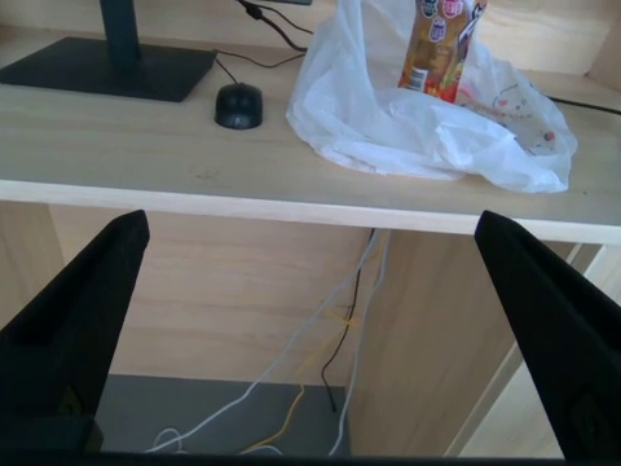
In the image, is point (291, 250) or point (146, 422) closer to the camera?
point (291, 250)

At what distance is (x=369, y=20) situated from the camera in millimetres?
511

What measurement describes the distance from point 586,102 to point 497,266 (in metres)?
0.654

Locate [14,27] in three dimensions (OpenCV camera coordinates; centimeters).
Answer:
(-46.5, -32.3, 63.9)

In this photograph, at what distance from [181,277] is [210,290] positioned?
7.4 centimetres

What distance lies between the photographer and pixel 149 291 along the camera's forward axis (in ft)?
3.254

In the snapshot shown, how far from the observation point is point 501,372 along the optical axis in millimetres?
491

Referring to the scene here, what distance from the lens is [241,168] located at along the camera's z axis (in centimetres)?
36.3

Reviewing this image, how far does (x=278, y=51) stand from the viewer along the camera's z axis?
68.3 centimetres

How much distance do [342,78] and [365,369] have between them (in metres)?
0.765

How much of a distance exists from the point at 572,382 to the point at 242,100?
40.6 centimetres

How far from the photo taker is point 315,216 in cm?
33.4

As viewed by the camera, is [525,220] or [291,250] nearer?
[525,220]

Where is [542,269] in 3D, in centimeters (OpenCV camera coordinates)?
(5.7, 0.9, 10.8)

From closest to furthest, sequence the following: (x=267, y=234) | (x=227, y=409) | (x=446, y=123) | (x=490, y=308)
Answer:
(x=446, y=123) < (x=490, y=308) < (x=267, y=234) < (x=227, y=409)

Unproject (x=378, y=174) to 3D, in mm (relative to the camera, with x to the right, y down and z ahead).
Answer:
(59, -51, 382)

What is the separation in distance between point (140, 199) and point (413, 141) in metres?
0.224

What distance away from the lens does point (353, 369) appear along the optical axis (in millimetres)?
1099

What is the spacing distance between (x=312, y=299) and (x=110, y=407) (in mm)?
639

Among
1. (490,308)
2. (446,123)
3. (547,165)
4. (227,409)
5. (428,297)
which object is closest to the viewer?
(446,123)

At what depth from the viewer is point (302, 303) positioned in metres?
1.029

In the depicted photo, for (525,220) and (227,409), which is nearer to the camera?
(525,220)

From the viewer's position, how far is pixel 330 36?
464mm
